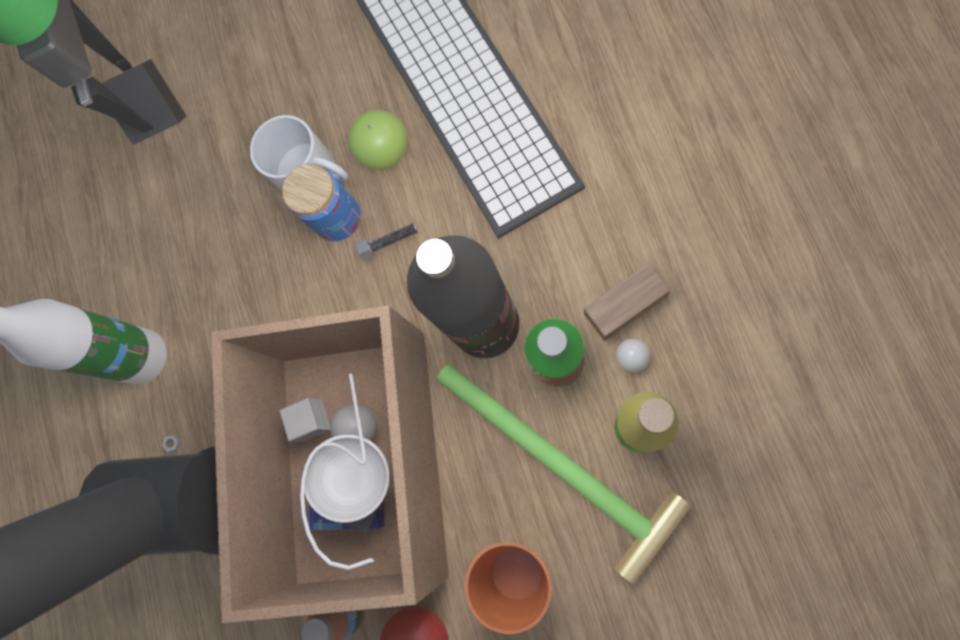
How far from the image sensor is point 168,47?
1072 millimetres

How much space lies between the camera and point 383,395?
36.08 inches

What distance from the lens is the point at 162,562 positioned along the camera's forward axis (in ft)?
3.018

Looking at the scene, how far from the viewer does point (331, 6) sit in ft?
3.423

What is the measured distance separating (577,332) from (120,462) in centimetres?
50.6

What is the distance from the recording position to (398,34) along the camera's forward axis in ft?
3.288

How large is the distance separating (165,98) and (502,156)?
405mm

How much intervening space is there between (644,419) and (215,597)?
1.973 ft

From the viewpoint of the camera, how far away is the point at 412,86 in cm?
98.3

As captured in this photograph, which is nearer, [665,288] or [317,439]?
[665,288]

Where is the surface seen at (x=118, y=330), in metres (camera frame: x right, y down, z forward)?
(-0.443, 0.013, 0.883)

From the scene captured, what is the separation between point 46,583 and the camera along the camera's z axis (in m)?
0.551

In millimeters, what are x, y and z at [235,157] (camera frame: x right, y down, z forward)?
(-346, -230, 1019)

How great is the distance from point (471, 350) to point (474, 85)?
37.0 cm

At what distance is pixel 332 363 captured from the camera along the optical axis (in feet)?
3.067

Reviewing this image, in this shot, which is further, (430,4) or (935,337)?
(430,4)

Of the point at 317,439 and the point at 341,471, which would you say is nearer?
the point at 341,471
